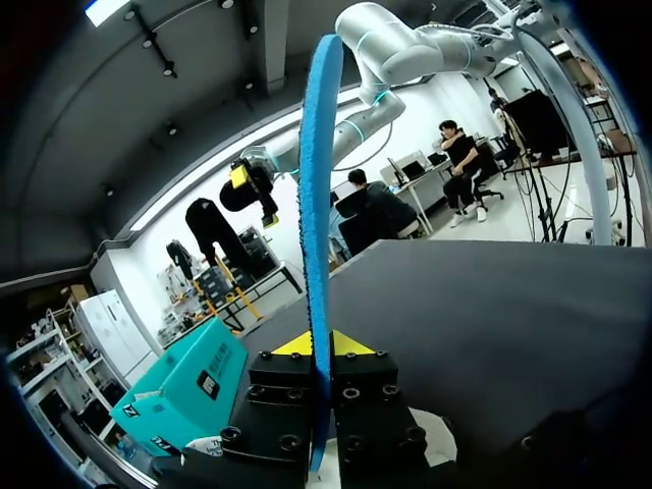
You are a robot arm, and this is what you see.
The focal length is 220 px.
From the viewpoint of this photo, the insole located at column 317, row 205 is 0.07 m away.
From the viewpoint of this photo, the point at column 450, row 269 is 0.40 m away.
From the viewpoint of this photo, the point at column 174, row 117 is 2.07 m away.
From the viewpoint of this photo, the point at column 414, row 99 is 3.41 m away.
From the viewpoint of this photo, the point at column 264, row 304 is 3.12 m away.
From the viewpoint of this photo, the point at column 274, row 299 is 3.14 m away.
